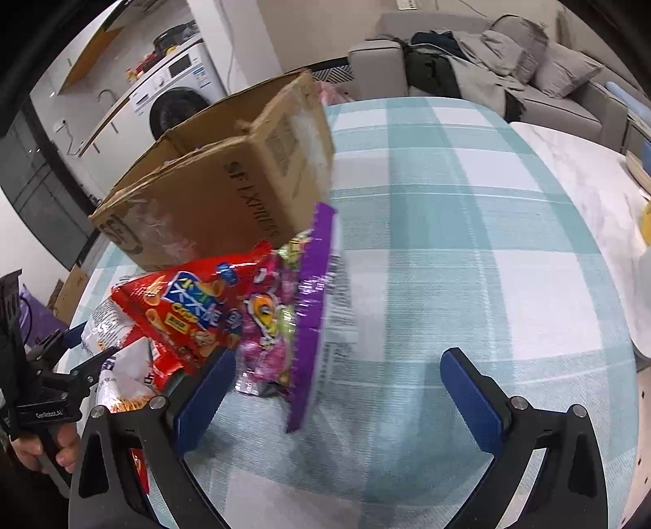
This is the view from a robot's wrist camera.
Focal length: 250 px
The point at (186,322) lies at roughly 5 in from the camera.
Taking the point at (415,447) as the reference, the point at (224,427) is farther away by 1 in.
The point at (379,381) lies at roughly 5 in from the camera.
